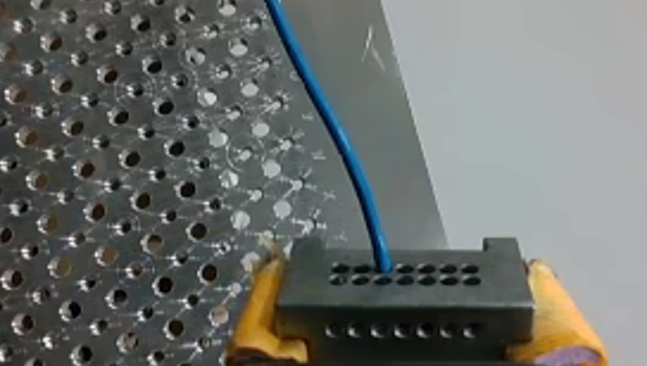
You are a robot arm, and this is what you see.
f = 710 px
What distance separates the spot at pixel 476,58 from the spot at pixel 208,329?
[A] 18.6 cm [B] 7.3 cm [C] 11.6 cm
A
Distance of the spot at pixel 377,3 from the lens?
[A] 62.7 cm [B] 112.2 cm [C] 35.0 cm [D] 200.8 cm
C
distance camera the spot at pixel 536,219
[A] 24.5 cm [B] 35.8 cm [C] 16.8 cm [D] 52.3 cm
B
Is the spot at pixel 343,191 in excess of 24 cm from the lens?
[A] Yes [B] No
A
